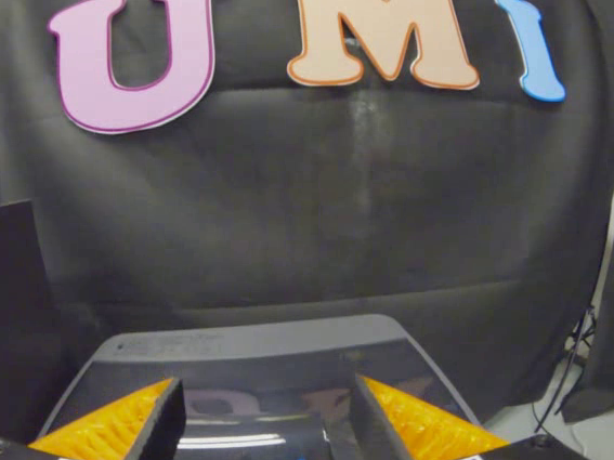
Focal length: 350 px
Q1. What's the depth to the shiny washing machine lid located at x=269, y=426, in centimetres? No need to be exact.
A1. About 25 centimetres

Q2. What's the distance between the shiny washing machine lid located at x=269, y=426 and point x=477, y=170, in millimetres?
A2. About 528 millimetres

